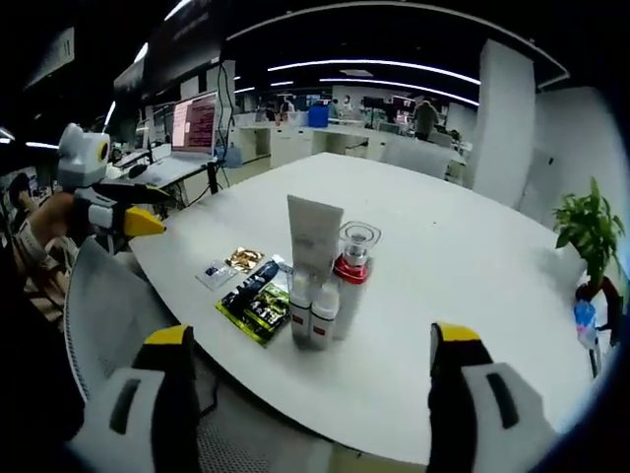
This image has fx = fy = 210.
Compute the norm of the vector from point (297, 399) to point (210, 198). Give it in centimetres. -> 65.7 centimetres
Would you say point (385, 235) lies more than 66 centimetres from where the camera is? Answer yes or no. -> No
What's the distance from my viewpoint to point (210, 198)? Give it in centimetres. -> 64.9 centimetres
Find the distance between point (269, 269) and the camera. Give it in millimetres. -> 376 millimetres
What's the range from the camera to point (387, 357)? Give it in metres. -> 0.236 metres
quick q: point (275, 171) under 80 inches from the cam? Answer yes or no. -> Yes
